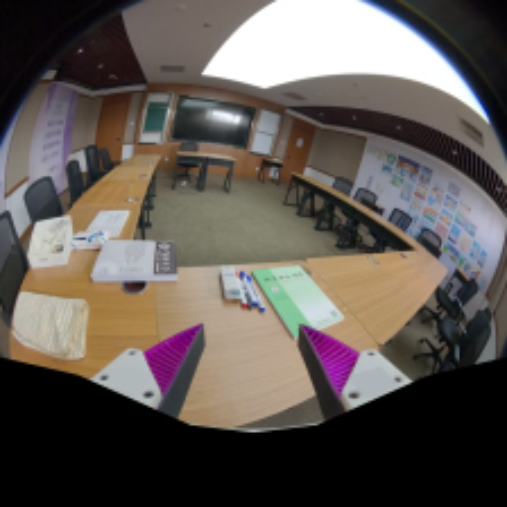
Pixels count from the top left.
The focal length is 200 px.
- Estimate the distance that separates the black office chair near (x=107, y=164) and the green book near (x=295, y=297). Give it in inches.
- approx. 126.0 inches
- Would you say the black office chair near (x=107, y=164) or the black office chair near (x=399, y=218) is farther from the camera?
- the black office chair near (x=399, y=218)
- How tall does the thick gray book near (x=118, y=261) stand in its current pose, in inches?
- approx. 1.1 inches
